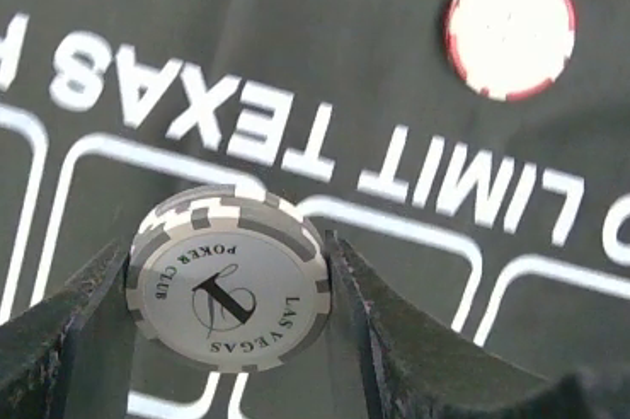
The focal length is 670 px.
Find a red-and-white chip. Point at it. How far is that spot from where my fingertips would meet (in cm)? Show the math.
Where the fingertips would meet: at (232, 254), depth ≈ 14.9 cm
Red-and-white chip: at (511, 26), depth ≈ 21.0 cm
Ahead = object depth - fingertip depth = 21.0 - 14.9 = 6.1 cm
Right of the fingertips ≈ 8.5 cm
Down from the fingertips ≈ -6.3 cm
Total distance = sqrt(ahead^2 + right^2 + down^2) = sqrt(6.1^2 + 8.5^2 + (-6.3)^2) = 12.2 cm
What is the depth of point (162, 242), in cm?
13.0
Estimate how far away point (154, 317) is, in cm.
13.7
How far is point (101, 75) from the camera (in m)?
0.221
